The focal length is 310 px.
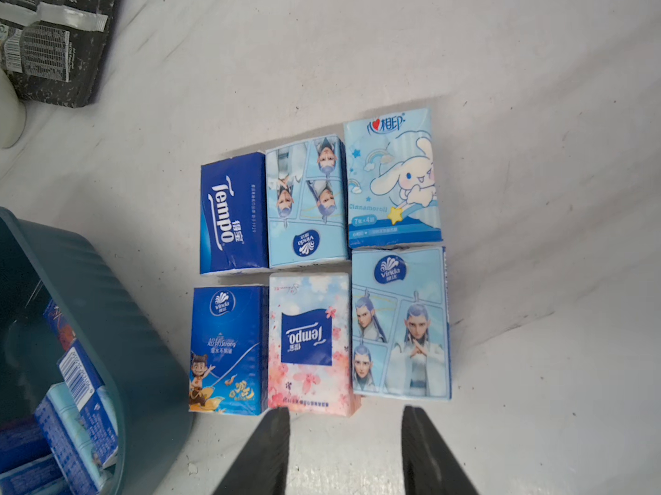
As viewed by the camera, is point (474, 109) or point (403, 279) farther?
point (474, 109)

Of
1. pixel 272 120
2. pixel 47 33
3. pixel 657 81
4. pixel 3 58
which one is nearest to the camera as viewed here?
pixel 657 81

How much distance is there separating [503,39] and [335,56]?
11.2cm

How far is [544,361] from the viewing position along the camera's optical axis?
0.160 metres

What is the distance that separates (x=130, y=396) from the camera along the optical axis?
18.3 cm

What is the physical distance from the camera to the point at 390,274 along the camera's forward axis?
0.167 m

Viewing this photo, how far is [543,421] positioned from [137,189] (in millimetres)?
337

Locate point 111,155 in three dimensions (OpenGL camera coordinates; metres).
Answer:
(-0.205, 0.081, -0.303)

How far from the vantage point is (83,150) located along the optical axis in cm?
32.0

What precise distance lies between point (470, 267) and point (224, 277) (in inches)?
6.84

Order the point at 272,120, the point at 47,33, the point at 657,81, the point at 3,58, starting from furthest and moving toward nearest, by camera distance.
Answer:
1. the point at 3,58
2. the point at 47,33
3. the point at 272,120
4. the point at 657,81

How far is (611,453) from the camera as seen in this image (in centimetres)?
14.5

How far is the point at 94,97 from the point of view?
32.4 centimetres

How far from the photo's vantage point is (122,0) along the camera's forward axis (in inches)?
12.91

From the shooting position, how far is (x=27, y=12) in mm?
341

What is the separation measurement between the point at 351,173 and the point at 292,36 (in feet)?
0.447

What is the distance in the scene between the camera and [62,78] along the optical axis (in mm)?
334

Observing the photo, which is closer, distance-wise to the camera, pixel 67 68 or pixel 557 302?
pixel 557 302

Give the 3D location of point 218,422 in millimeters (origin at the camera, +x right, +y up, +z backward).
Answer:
(-80, -118, -228)

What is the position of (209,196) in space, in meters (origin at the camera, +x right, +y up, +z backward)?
(-0.082, 0.032, -0.217)

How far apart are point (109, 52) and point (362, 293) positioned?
13.91 inches

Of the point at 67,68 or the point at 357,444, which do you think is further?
the point at 67,68

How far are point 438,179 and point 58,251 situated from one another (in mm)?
281
